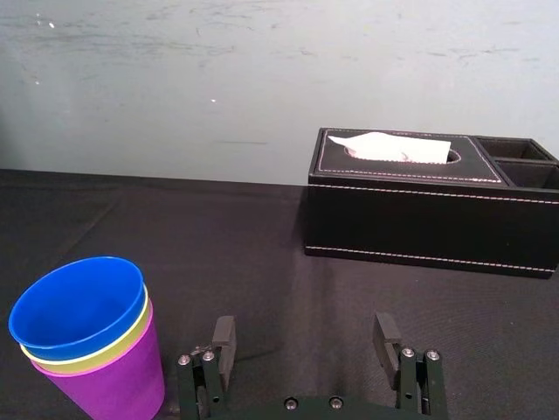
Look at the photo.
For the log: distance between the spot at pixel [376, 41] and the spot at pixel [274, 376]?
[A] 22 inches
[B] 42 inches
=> [A]
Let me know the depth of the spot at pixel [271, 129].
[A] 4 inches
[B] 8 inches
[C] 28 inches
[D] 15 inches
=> [C]
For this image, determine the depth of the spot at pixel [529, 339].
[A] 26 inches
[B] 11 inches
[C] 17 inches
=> [B]
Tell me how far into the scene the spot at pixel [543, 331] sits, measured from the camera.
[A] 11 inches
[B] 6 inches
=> [A]
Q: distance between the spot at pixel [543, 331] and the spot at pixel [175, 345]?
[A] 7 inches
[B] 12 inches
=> [B]
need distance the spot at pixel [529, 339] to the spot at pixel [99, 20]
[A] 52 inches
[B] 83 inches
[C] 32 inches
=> [C]
